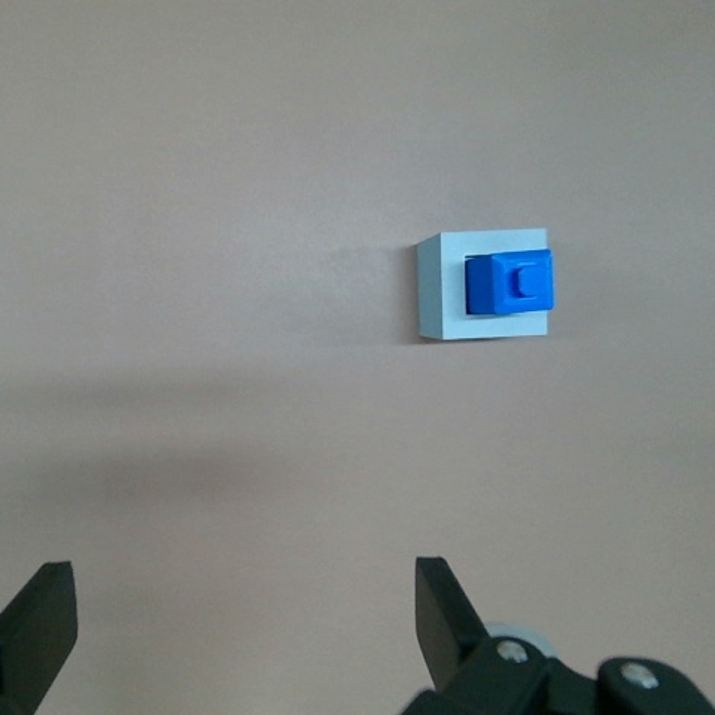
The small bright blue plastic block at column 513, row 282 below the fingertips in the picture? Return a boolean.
false

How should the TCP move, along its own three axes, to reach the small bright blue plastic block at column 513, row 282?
right by 7.0in / up by 2.9in / forward by 11.2in

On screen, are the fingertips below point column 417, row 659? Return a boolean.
false

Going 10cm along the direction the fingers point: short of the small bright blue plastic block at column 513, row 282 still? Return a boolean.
true

